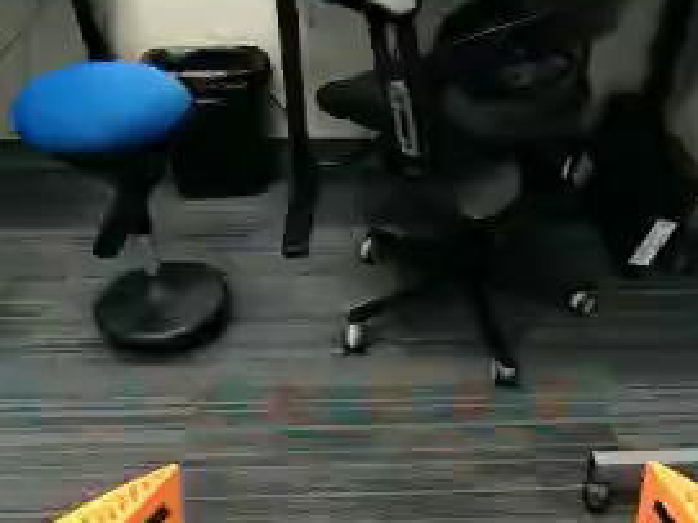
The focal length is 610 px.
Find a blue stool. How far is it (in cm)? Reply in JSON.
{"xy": [109, 117], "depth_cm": 106.7}
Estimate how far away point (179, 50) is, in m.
1.887
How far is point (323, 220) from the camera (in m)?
1.936
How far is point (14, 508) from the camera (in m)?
1.138
